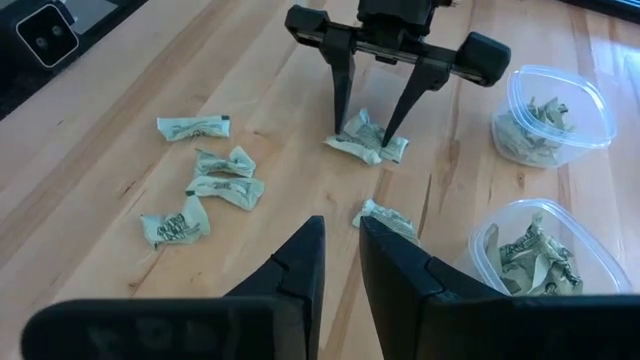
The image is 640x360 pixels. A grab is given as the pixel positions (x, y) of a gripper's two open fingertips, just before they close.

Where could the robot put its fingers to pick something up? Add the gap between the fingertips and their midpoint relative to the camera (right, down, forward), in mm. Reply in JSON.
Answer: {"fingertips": [[195, 147], [198, 115]], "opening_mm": 36, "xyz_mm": [-107, -42, 288]}

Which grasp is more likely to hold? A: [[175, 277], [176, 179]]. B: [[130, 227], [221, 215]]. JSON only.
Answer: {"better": "B", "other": "slips"}

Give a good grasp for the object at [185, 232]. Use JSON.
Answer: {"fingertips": [[126, 246], [222, 205]]}

